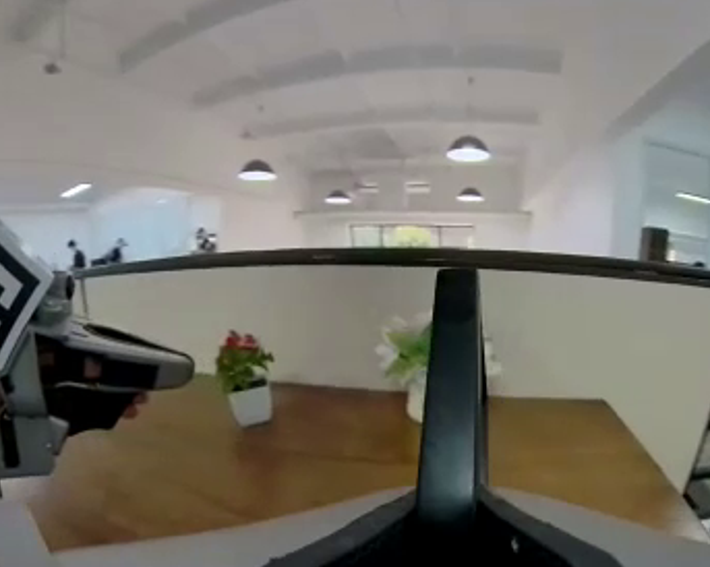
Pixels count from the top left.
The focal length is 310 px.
1. As seen in the photo, which lies farther from the camera: the point at (535, 340) or the thin black bar at (452, 367)?
The point at (535, 340)
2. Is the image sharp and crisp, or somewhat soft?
The image is somewhat soft, with little fine detail.
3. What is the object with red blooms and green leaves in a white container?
It is a potted plant with red flowers.
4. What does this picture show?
A wide-angle view over a brown wooden tabletop with two potted plants, with gripper parts in the foreground and a bright white room with hanging lamps behind a low partition.
